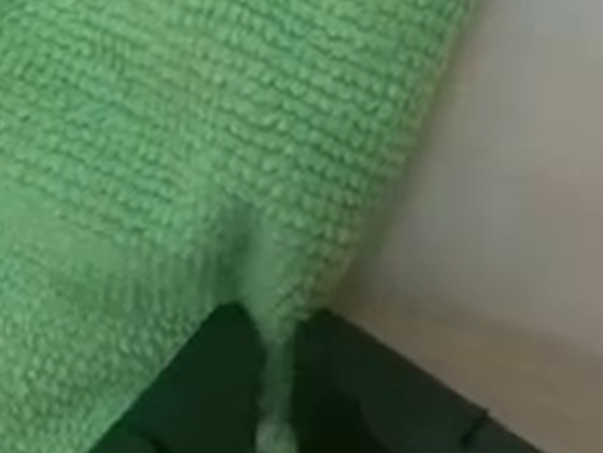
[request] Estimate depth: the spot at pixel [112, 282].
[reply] 112 millimeters
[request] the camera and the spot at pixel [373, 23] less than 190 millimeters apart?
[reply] yep
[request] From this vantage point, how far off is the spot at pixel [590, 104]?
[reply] 103 millimeters
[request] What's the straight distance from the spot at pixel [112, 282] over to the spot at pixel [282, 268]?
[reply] 22 millimeters
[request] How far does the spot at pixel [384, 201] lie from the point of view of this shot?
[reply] 107 millimeters
